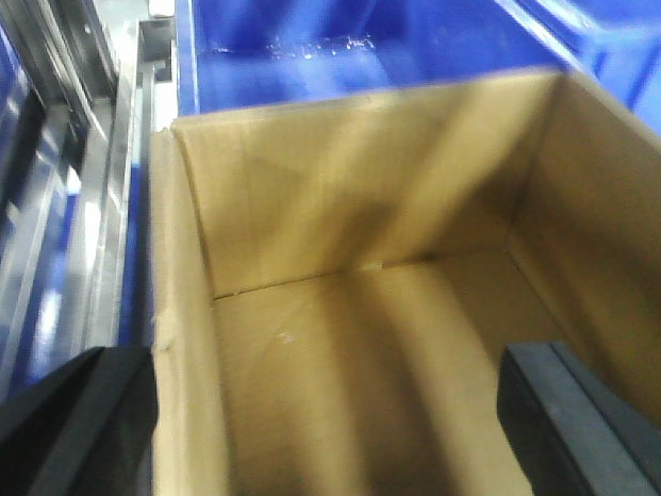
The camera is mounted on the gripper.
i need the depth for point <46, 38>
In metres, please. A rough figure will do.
0.68 m
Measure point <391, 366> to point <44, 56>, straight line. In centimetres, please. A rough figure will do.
62 cm
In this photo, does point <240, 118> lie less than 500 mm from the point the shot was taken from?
yes
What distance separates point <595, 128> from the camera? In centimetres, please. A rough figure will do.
38 cm
